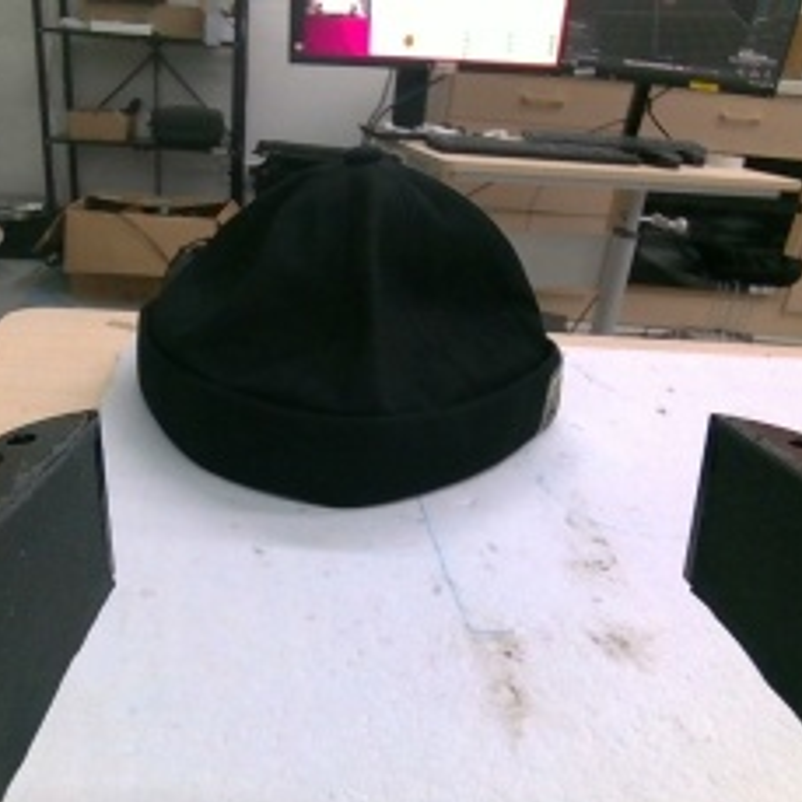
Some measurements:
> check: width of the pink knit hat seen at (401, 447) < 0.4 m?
Not in frame.
